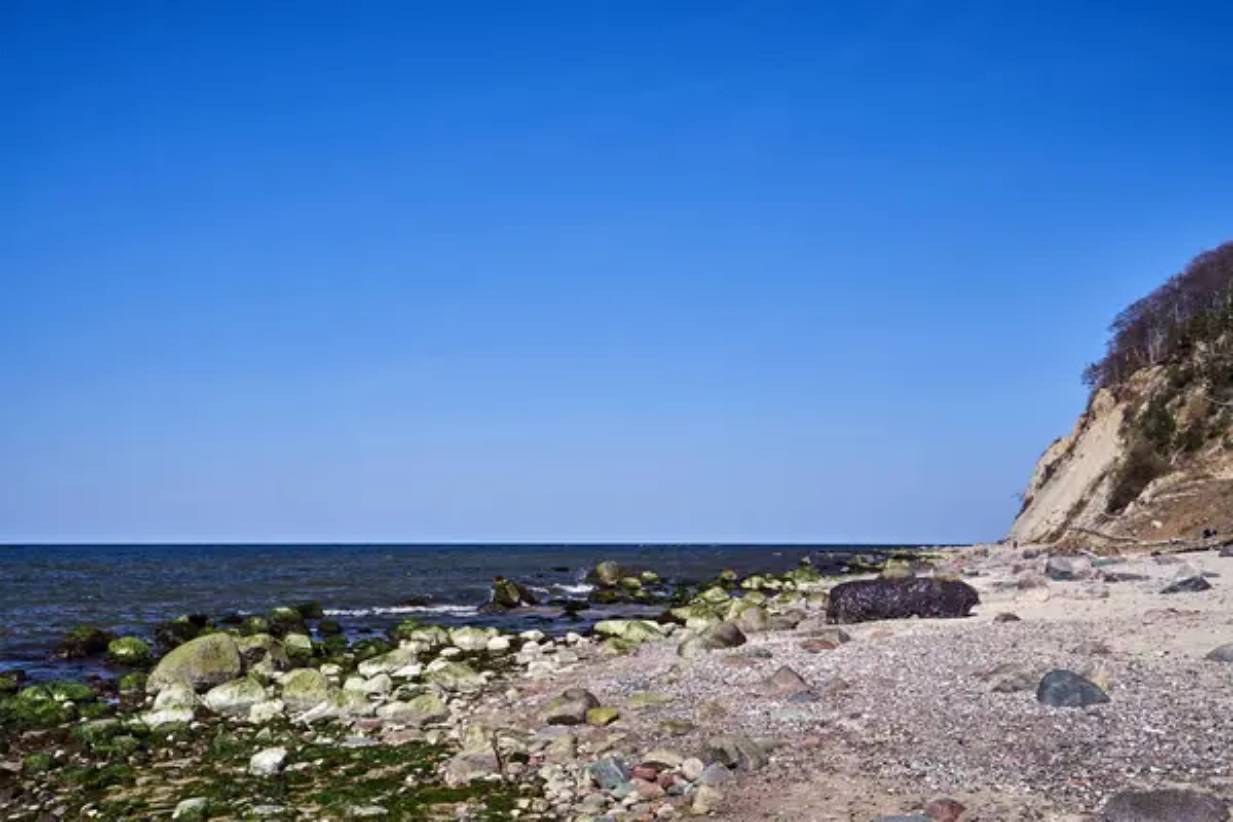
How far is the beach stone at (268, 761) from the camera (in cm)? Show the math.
Edge pixels: (248, 765), (287, 757)
Actual size: about 41.0 cm
Size in the image = sqrt((287 - 248)^2 + (765 - 757)^2) = 40 px
Focal length: about 990 px
Depth = focal length * actual size / size in the image = 990 * 41.0 / 40 = 1014.8 cm
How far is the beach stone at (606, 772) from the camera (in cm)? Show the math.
Edge pixels: (588, 774), (630, 774)
Actual size: about 35.8 cm
Size in the image = 630 - 588 = 42 px
Depth = focal length * actual size / size in the image = 990 * 35.8 / 42 = 843.9 cm
